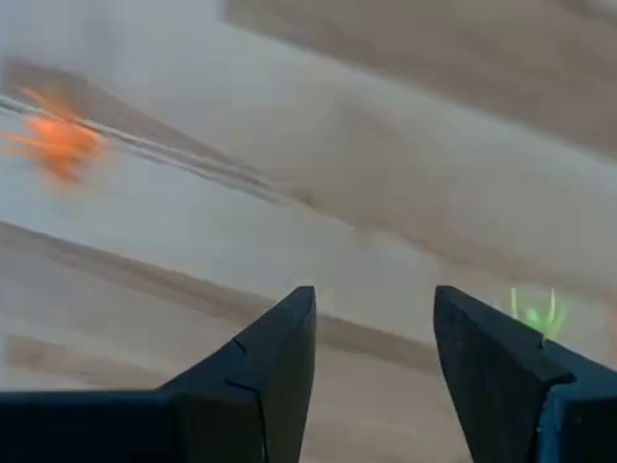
- How far does the camera sit from point (97, 94)? Roughly is fine.
- 6 inches.
- What depth does the camera see point (332, 145) at? Roughly is fine.
- 6 inches.
- How much is the distance from point (97, 94) to point (572, 241)? Roughly is fine.
- 7 inches.
- Is it the case that point (433, 189) lies farther from the camera than point (494, 437)? Return a boolean.
- True
- Could you estimate how far point (250, 121) is from the camera? Roughly is fine.
- 6 inches.
- Guess how far point (167, 25) is from the lens. Roughly is fine.
- 6 inches.
